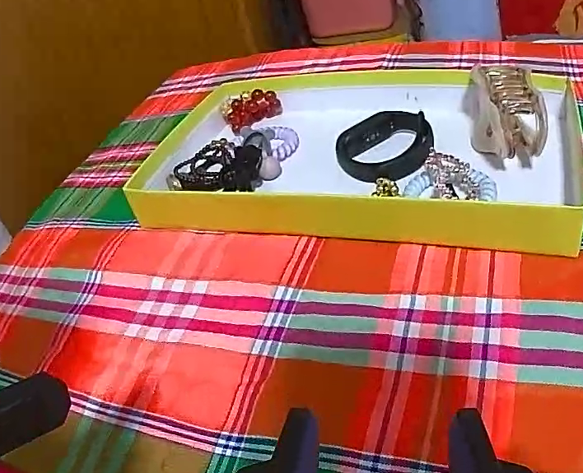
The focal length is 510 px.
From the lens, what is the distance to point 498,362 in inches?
7.79

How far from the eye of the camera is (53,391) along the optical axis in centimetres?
14.9

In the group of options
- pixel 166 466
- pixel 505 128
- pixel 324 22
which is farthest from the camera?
pixel 324 22

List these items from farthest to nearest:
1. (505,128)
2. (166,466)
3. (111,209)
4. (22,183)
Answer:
1. (22,183)
2. (111,209)
3. (505,128)
4. (166,466)

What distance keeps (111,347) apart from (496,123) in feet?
0.816

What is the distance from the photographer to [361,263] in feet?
0.865

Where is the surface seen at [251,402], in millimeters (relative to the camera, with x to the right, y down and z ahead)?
(-19, 73, 218)

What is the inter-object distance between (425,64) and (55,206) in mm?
352

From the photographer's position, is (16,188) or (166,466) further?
(16,188)

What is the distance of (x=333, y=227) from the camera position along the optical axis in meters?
0.279

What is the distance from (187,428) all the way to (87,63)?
0.851 metres

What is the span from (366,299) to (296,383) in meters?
0.055

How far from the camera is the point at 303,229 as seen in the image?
0.948ft

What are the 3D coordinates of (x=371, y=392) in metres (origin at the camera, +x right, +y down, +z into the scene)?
(0.033, 0.066, 0.205)

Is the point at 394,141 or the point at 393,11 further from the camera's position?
the point at 393,11

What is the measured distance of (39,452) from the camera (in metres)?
0.227

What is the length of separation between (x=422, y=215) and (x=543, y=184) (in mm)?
89

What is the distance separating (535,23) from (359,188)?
0.999m

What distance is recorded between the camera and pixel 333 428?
0.197 m

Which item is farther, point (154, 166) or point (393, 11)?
point (393, 11)

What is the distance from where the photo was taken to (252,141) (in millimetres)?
335

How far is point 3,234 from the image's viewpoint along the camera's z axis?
1.221 m

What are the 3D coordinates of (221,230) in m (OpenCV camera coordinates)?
(-0.044, -0.004, 0.317)
